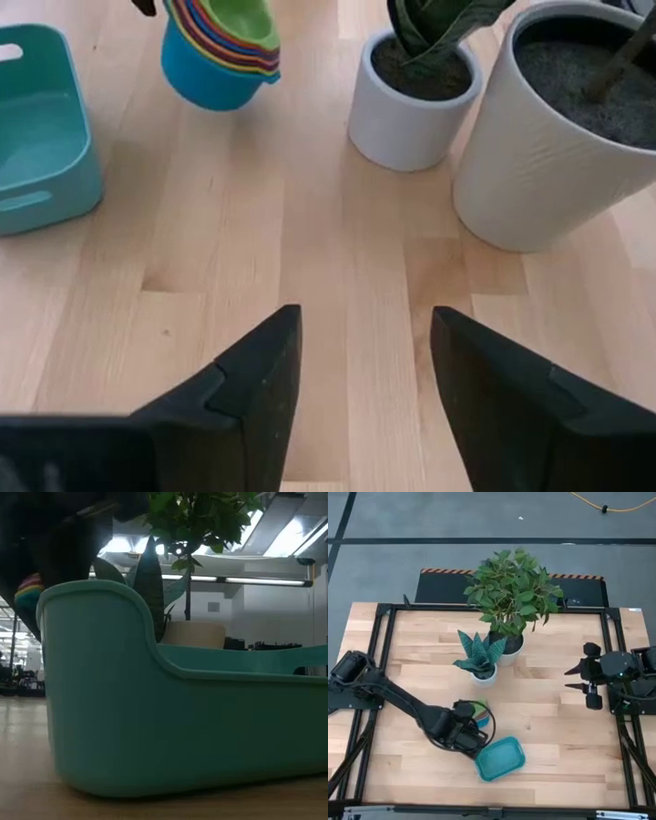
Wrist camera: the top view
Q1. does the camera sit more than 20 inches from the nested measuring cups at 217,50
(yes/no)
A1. no

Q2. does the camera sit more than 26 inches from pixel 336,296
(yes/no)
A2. no

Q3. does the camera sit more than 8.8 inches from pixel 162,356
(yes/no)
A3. yes

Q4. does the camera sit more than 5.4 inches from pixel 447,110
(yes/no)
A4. yes

